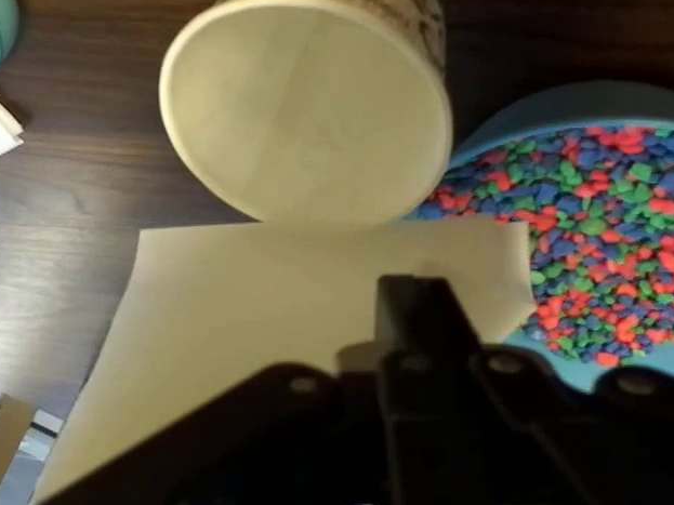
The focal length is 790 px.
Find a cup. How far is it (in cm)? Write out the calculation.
Location: (306, 111)
Endpoints: (166, 56), (444, 43)
Size in the image = √((444 − 166)² + (56 − 43)²) = 278 px
True size ≈ 7.9 cm
Distance from the camera = focal length × true size / size in the image = 790 × 7.9 / 278 = 22.4 cm
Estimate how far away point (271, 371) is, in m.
0.122
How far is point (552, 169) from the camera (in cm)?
32.0
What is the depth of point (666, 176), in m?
0.292
